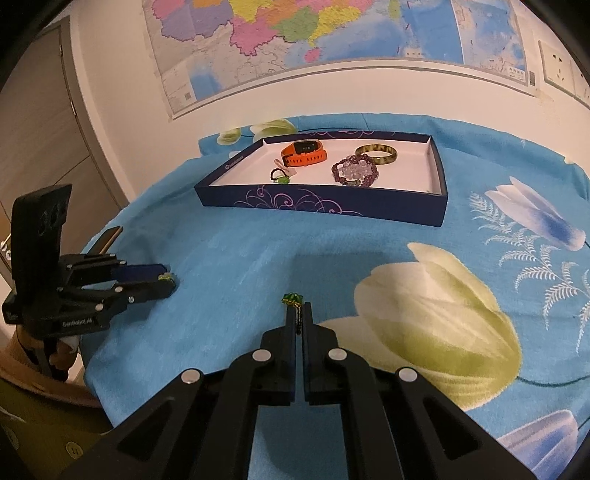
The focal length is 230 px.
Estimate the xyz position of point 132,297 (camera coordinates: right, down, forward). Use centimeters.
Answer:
(-13.2, 3.4, 14.6)

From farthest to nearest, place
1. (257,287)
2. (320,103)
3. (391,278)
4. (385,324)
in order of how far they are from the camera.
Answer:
(320,103), (257,287), (391,278), (385,324)

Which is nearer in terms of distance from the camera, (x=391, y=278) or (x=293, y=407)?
(x=293, y=407)

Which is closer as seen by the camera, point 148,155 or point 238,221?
point 238,221

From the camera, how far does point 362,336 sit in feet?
0.403

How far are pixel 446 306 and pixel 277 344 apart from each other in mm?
107

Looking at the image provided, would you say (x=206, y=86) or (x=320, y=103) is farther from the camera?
(x=206, y=86)

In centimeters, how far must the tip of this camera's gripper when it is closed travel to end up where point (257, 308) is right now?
3.9

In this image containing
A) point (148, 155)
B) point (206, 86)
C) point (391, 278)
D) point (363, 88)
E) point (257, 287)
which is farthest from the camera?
point (148, 155)

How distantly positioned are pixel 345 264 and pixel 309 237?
0.045m

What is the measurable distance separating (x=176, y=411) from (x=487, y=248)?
220 mm

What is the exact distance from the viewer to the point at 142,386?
0.389ft

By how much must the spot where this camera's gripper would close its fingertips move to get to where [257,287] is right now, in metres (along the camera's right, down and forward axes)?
(-0.030, -0.013, 0.040)

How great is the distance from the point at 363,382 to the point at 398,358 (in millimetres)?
59

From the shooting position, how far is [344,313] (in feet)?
0.449

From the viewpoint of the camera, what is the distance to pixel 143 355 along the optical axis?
0.139 meters

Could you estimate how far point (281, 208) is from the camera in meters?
0.237

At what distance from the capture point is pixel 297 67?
331mm

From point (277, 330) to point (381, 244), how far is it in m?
0.115

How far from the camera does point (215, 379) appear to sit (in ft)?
0.226

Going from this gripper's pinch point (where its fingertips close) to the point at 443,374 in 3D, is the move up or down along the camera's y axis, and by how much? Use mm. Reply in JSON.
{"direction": "down", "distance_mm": 27}

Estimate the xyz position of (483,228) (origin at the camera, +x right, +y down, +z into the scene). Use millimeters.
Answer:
(170, -25, 153)

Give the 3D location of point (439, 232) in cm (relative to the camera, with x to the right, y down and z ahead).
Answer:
(12.1, -1.9, 16.4)

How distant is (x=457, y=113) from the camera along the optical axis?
0.855 feet

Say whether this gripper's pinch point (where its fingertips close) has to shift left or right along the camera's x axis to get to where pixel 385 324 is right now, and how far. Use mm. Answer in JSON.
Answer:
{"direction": "right", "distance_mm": 52}

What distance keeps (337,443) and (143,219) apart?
0.407 m

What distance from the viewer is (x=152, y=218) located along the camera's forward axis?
1.044ft
